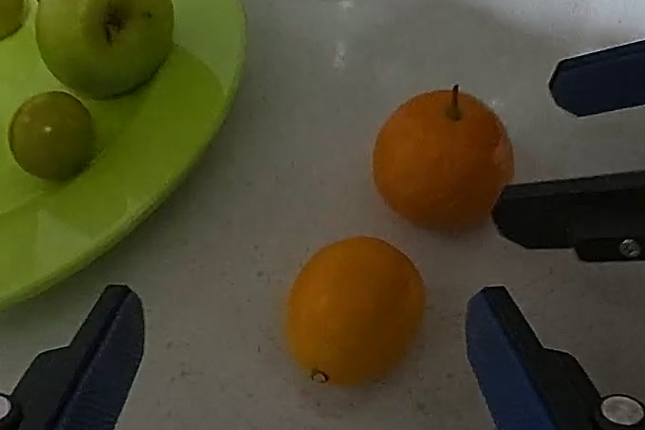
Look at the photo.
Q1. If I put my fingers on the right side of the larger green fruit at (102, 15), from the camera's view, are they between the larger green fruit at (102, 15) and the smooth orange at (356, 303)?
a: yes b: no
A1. a

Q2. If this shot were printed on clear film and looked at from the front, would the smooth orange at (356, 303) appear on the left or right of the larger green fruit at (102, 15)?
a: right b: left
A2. a

